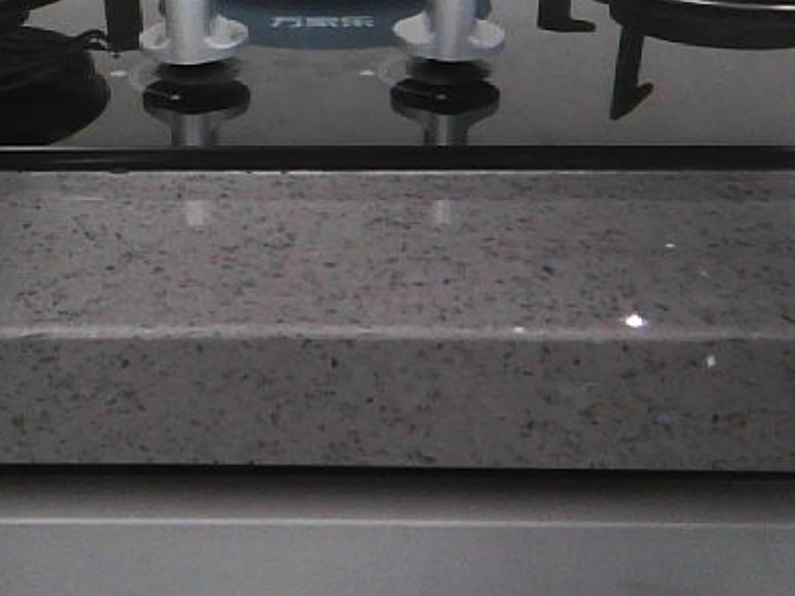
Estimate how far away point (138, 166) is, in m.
0.31
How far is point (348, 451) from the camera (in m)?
0.25
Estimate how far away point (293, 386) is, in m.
0.24
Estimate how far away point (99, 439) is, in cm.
24.6
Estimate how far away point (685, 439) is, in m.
0.24
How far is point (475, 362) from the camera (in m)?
0.24
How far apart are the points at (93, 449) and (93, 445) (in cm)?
0.1
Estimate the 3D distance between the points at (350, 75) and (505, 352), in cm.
62.4
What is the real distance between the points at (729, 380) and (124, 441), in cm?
14.7
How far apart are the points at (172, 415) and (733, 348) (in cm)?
13.4
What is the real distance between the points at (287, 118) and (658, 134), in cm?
32.0
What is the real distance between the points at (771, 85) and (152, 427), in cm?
74.7
